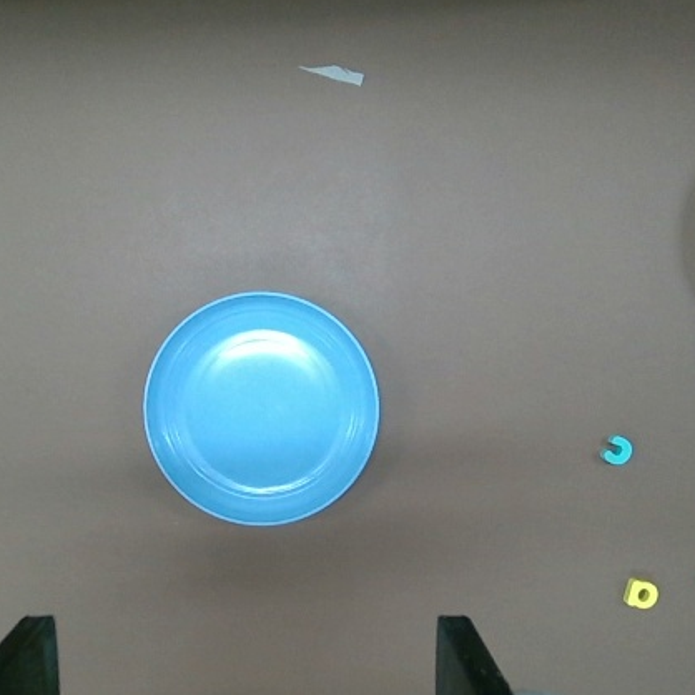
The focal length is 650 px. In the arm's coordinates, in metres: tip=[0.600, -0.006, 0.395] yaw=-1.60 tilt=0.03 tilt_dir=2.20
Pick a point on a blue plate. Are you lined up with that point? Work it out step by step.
Blue plate: at (260, 408)
Spot straight below the gripper: (289, 409)
Gap right in the image ≈ -0.025 m
Gap up in the image ≈ 0.001 m
Image right, in the arm's axes = (cos(yaw), sin(yaw)) = (cos(-1.60), sin(-1.60)) = (-0.029, -1.000)
Image up, in the arm's axes = (-sin(yaw), cos(yaw)) = (1.000, -0.029)
Move = gap right × image right + gap up × image up = -0.025 × (-0.029, -1.000) + 0.001 × (1.000, -0.029) = (0.002, 0.025) m
Target = tip + move = (0.600, -0.006) + (0.002, 0.025) = (0.602, 0.019) m
Length of the move = √(0.002² + 0.025²) = 0.025 m
Lined up (within 0.02 m)? 0.025 ≥ 0.02, so no
